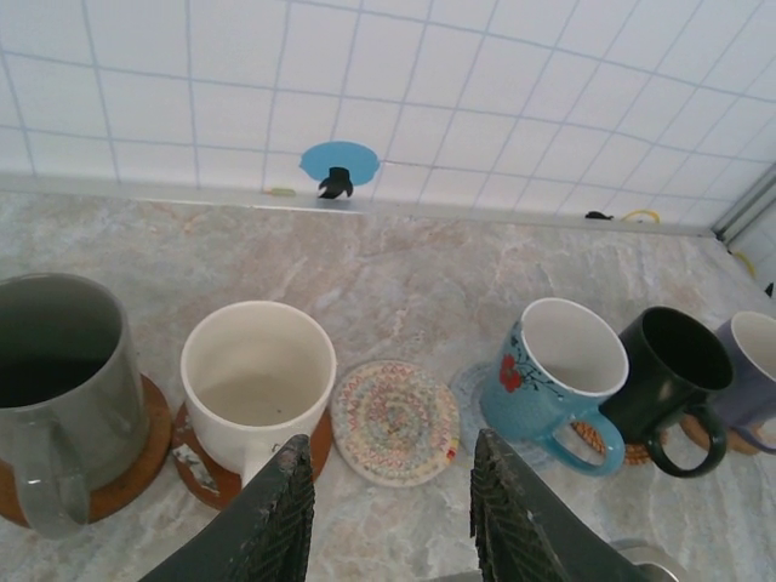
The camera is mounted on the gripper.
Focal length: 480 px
Which way the cup moves to reach the wooden coaster at <127, 485>, left or right in the image: left.
Considering only the image's vertical axis, the way the wooden coaster at <127, 485> lies from the cup is down.
